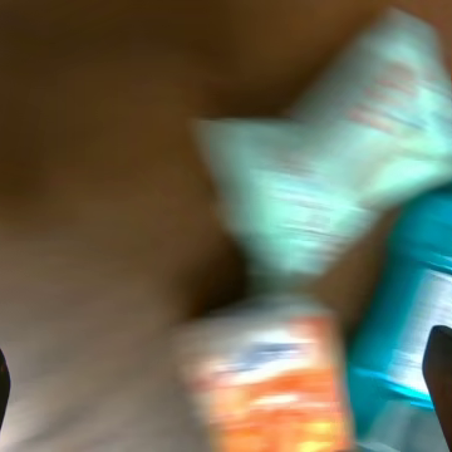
In Hebrew reading order, which of the teal bottle at (448,301) or the pale green packet at (335,163) would be read last? the pale green packet
Measured horizontally, which is nearer the right border of the photo: the teal bottle at (448,301) or the pale green packet at (335,163)? the teal bottle
